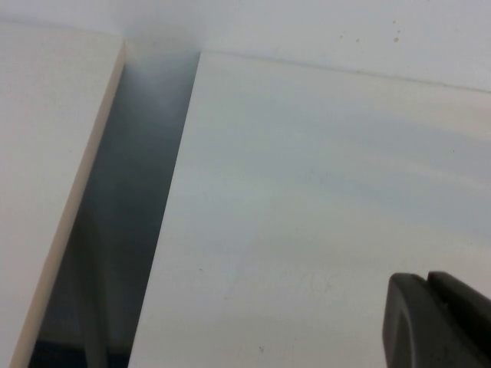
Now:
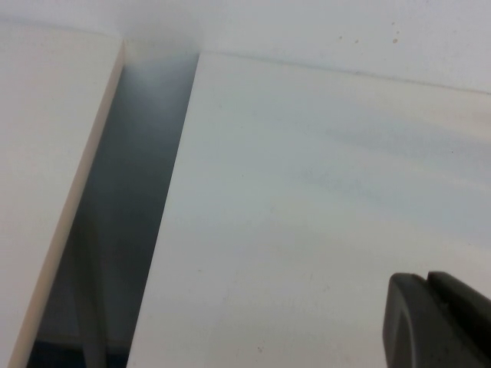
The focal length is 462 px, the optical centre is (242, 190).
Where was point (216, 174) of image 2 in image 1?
[217, 174]
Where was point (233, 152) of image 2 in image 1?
[234, 151]
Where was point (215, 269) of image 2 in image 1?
[216, 269]
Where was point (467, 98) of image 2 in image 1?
[469, 97]
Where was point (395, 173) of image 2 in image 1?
[396, 173]
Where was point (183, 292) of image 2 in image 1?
[184, 292]
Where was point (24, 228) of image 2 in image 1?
[26, 228]
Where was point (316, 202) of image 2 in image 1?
[317, 201]
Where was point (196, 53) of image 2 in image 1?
[197, 52]
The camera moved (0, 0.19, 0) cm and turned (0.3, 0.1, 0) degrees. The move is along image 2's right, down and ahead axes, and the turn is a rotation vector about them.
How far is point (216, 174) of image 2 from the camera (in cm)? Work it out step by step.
Match in image 1: (217, 174)
Lens distortion: small
Without the rotation = (217, 174) rotated by (-0.3, -0.1, 0) degrees = (216, 176)
Parallax in y = 176 - 174 = 2 px, too small to triangulate
Estimated depth: about 40.6 cm
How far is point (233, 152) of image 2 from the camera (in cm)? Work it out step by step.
Match in image 1: (234, 151)
Lens distortion: small
Without the rotation = (234, 151) rotated by (-0.3, -0.1, 0) degrees = (233, 153)
Parallax in y = 153 - 152 = 1 px, too small to triangulate
Estimated depth: about 43.3 cm
